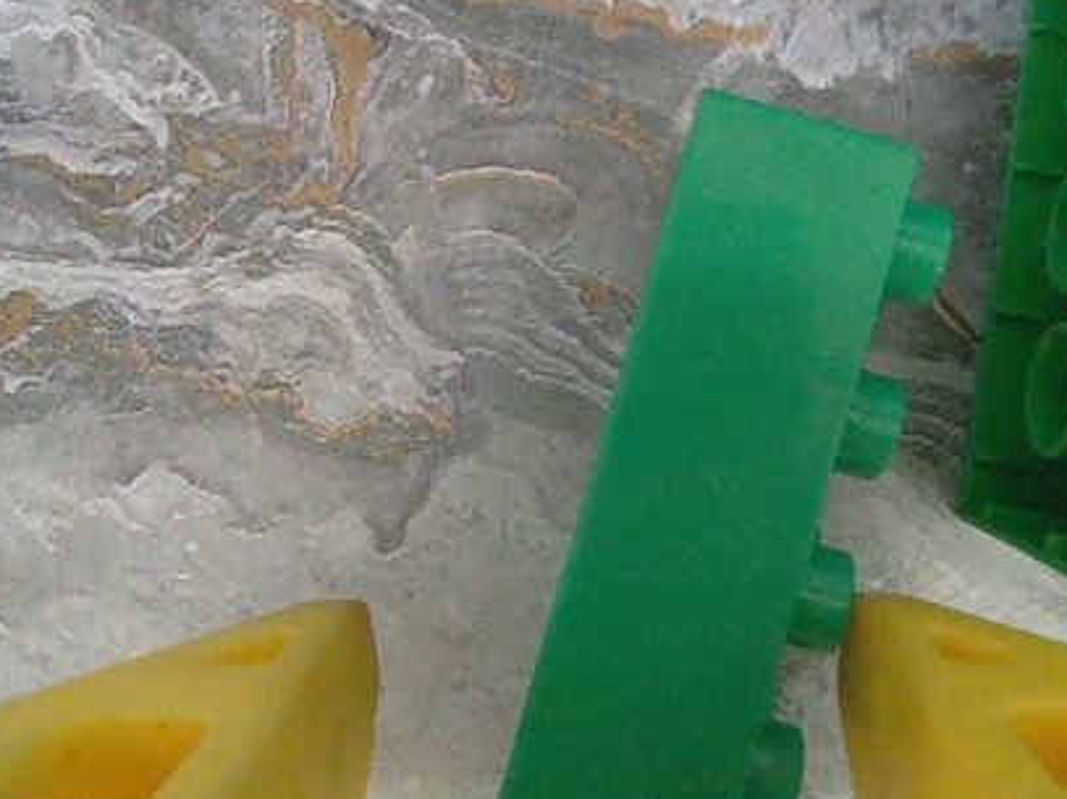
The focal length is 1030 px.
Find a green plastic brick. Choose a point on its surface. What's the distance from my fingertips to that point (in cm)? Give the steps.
Where the fingertips would meet: pixel (604, 655), depth ≈ 9.3 cm
Green plastic brick: pixel (656, 745), depth ≈ 8.2 cm
Forward = object depth − fingertip depth = 8.2 − 9.3 = -1.1 cm
Right of the fingertips ≈ 0.4 cm
Down from the fingertips ≈ 0.3 cm
Total distance = √(forward² + right² + down²) = √((-1.1)² + 0.4² + 0.3²) = 1.2 cm
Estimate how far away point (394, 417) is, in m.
0.117
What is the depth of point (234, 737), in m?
0.066
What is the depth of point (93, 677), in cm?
7.4
